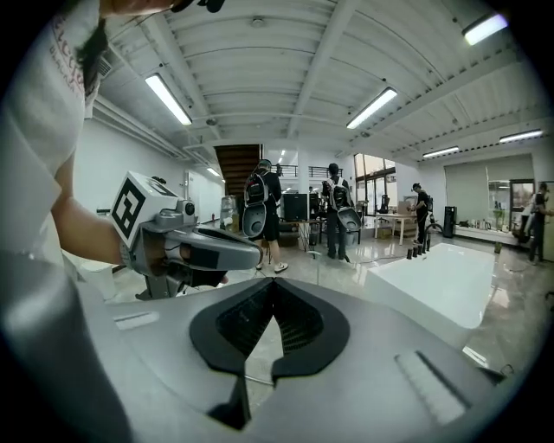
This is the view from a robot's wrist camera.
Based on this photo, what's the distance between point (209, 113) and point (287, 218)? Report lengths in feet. 7.6 feet
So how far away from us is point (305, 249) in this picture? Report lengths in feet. 8.9 feet
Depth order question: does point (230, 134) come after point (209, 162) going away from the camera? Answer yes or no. no
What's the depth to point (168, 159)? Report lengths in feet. 8.8 feet
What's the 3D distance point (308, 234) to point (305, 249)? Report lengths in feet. 1.3 feet
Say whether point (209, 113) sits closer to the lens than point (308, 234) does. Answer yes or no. yes
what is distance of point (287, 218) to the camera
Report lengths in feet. 6.9 feet
